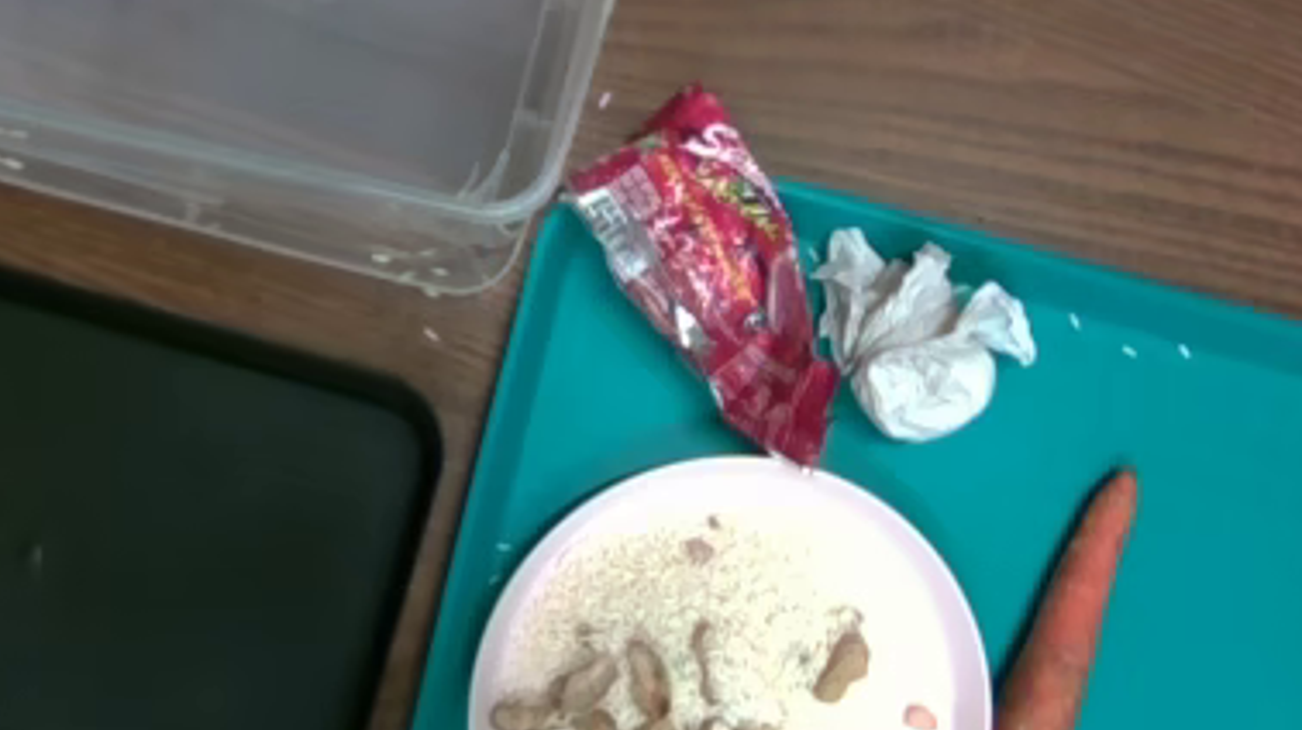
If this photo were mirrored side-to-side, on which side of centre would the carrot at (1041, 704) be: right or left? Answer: left
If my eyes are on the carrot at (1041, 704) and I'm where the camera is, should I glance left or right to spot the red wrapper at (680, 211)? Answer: left
